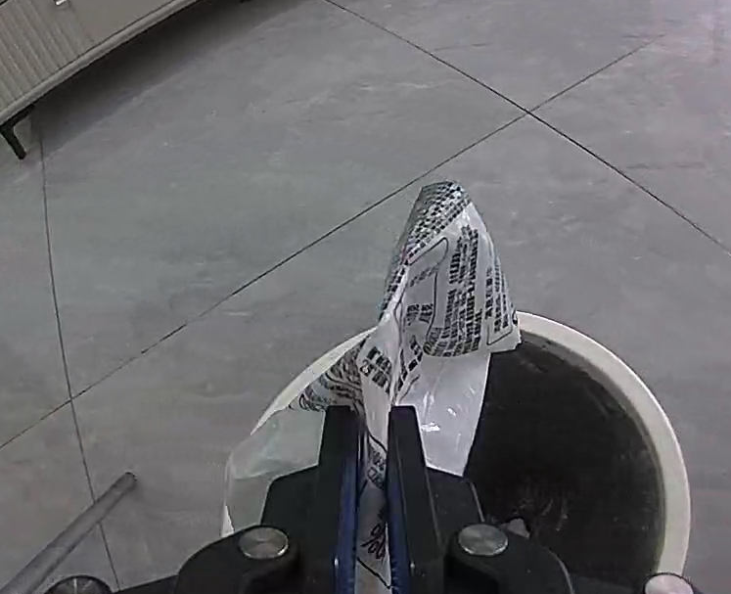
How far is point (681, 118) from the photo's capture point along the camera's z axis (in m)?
0.768

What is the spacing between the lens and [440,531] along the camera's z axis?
0.282 feet

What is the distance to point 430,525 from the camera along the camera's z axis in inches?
3.42

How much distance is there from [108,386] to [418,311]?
2.402ft

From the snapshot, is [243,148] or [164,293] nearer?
[164,293]

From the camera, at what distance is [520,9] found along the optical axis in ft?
3.499

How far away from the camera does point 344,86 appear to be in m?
1.049

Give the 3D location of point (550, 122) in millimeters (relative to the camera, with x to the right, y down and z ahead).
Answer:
(275, -257, 839)

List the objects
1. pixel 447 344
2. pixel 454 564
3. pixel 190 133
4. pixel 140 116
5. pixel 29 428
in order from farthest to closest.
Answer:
pixel 140 116
pixel 190 133
pixel 29 428
pixel 447 344
pixel 454 564

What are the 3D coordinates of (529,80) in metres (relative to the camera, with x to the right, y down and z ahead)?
(0.270, -0.352, 0.915)

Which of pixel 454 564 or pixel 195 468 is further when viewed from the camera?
pixel 195 468

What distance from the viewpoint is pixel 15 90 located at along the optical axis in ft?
3.998

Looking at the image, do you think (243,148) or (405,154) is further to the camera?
(243,148)

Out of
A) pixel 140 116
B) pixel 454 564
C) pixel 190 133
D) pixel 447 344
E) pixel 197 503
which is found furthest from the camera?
pixel 140 116

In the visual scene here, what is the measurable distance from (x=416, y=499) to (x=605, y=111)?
867mm

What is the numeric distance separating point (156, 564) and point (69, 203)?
2.606 ft

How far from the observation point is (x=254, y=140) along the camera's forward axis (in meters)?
1.023

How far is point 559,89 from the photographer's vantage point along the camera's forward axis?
88.1 cm

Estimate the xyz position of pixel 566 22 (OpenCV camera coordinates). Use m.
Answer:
(0.377, -0.512, 0.999)

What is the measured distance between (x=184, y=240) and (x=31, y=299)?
1.055 feet

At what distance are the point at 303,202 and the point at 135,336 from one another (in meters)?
0.315

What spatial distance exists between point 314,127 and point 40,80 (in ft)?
2.562

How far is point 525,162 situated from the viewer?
0.800 m
